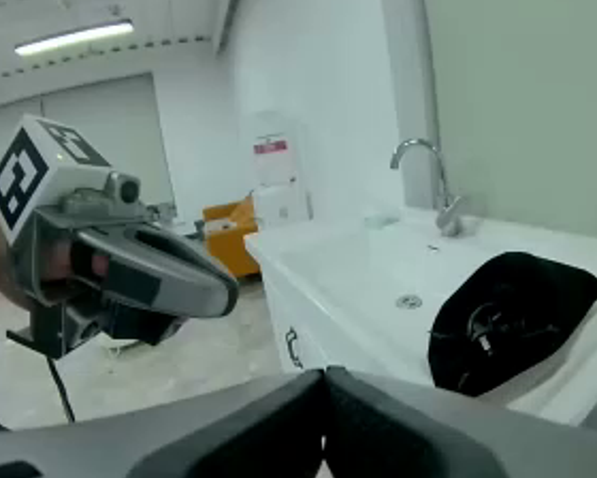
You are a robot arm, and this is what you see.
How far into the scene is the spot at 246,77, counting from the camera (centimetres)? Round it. about 297 cm
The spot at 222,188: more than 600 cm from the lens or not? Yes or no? no
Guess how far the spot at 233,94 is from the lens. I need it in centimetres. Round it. about 397 cm
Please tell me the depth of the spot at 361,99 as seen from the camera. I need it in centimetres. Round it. about 111 cm
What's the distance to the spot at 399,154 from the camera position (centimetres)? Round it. about 78 cm
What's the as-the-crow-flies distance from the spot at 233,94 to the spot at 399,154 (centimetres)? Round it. about 378 cm
